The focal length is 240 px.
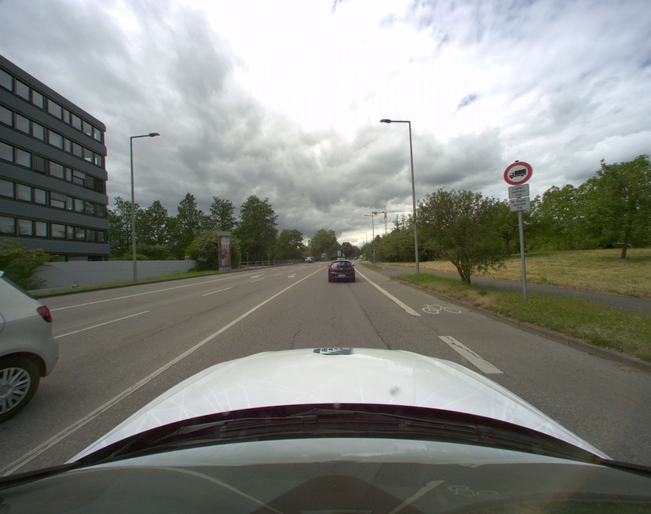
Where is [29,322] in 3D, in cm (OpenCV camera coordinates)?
(-319, 70, 259)

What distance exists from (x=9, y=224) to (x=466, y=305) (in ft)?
131

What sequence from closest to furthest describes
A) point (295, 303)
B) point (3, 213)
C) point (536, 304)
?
point (536, 304)
point (295, 303)
point (3, 213)

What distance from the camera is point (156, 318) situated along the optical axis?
21.5 ft

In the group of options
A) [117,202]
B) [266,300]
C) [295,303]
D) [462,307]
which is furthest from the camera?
[117,202]

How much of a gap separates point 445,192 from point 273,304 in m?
7.26

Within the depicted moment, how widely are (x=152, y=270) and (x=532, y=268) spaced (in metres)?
31.2

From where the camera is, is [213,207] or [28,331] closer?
[28,331]

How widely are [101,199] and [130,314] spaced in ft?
119

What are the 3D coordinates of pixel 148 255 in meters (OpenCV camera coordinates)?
(-26.64, -0.01, 35.65)

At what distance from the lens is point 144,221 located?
55725 mm

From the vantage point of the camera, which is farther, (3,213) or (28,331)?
(3,213)

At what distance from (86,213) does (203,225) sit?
77.8 feet

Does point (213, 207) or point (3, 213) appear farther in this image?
point (213, 207)

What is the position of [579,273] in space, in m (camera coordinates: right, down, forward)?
(11.33, 0.81, 11.05)

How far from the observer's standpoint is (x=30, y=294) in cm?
274

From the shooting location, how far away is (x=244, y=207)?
5073cm

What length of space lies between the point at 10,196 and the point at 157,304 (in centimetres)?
3136

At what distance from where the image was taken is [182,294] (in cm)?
1131

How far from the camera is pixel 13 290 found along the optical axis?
257 cm

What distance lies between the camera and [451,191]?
8.67m

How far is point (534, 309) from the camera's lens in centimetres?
555

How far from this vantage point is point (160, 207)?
5630 centimetres
